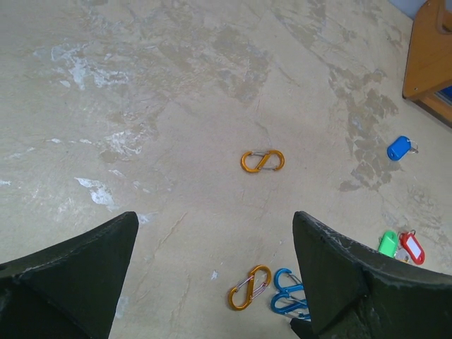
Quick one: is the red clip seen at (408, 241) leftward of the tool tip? no
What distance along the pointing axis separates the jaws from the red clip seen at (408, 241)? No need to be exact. 3 inches
